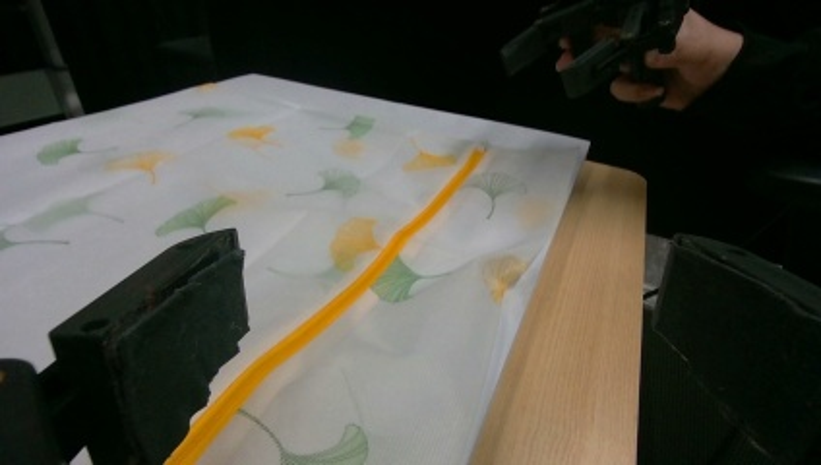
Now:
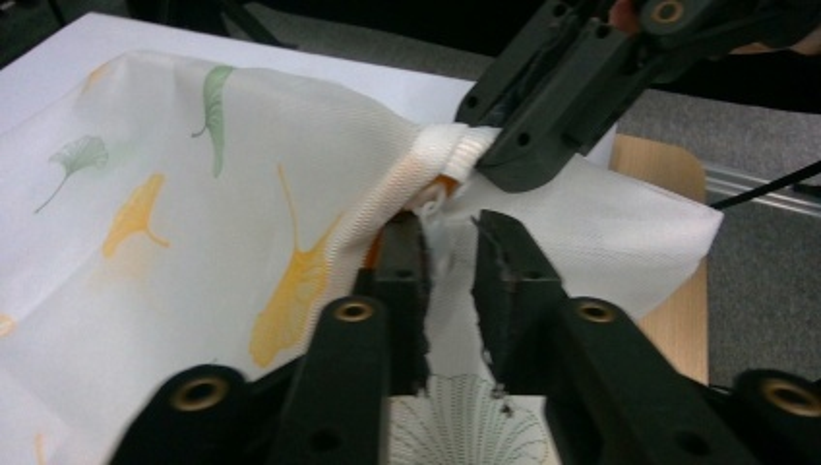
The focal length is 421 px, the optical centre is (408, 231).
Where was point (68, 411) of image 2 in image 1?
[254, 196]
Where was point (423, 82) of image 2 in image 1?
[467, 119]
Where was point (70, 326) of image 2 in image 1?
[252, 171]
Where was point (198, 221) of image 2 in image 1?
[330, 146]
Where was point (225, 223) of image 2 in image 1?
[347, 148]
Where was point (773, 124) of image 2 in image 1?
hidden
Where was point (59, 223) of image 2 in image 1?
[242, 138]
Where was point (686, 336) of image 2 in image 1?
[628, 233]
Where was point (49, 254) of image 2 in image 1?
[237, 147]
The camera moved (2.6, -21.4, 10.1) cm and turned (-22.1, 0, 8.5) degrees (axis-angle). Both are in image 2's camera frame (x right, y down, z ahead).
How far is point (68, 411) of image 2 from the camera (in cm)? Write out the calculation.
Same point in image 1: (254, 196)
Lens distortion: small
Corrected for the turn = (254, 196) rotated by (22.1, 0, -8.5) degrees = (221, 46)
Parallax in y = 46 − 411 = -365 px
Pixels from centre = 46 − 231 = -185 px
Depth = (focal length × move down − pixels from centre × move ahead) ÷ parallax = (421 × (-21.4) − (-185) × 10.1) ÷ (-365) = (-9009.4 − (-1868.5)) ÷ (-365) = -7140.9 ÷ (-365) = 19.6 cm
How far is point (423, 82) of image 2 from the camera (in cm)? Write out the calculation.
Same point in image 1: (467, 119)
Lens distortion: small
Corrected for the turn = (467, 119) rotated by (22.1, 0, -8.5) degrees = (445, -96)
Parallax in y = -96 − 82 = -178 px
Pixels from centre = -96 − 231 = -327 px
Depth = (focal length × move down − pixels from centre × move ahead) ÷ parallax = (421 × (-21.4) − (-327) × 10.1) ÷ (-178) = (-9009.4 − (-3302.7)) ÷ (-178) = -5706.7 ÷ (-178) = 32.1 cm
